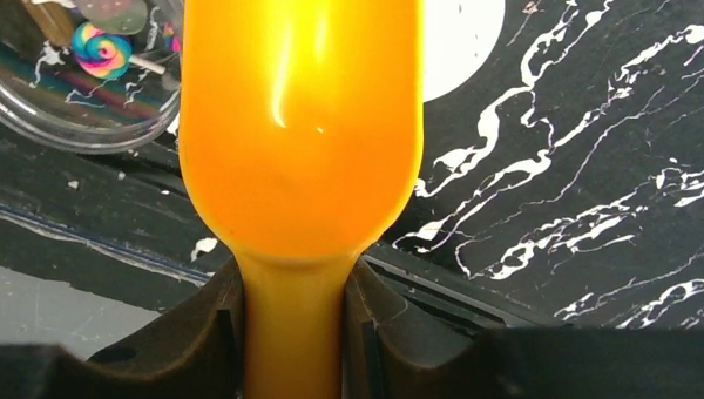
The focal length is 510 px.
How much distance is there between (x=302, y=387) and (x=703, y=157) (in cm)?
31.2

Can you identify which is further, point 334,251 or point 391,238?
point 391,238

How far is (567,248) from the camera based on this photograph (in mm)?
373

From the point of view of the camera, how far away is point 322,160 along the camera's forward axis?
10.9 centimetres

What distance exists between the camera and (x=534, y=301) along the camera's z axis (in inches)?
16.50

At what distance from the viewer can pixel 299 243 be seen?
0.109 meters

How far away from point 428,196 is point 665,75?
137mm

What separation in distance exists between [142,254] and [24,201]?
79 mm

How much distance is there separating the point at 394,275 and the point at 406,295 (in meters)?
0.029

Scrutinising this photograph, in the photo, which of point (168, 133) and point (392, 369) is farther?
point (168, 133)

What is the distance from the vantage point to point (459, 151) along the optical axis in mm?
298

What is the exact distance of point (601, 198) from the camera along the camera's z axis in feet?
1.116

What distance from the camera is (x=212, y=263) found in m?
0.345

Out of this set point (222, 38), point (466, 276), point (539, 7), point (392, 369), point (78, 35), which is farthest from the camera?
point (466, 276)

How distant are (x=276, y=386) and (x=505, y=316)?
1.090 ft

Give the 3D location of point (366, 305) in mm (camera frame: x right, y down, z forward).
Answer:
(3, 20, 98)

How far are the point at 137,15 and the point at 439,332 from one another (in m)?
0.179

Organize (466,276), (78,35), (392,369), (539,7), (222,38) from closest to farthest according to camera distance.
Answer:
(392,369) → (222,38) → (78,35) → (539,7) → (466,276)

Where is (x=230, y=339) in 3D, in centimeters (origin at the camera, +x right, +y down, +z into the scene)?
(-2.3, 2.7, 9.5)

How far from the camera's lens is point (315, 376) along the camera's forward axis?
115 mm

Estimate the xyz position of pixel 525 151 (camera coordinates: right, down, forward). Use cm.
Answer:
(9.9, -2.7, 30.4)

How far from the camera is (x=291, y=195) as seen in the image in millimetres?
109

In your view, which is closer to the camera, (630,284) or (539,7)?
(539,7)
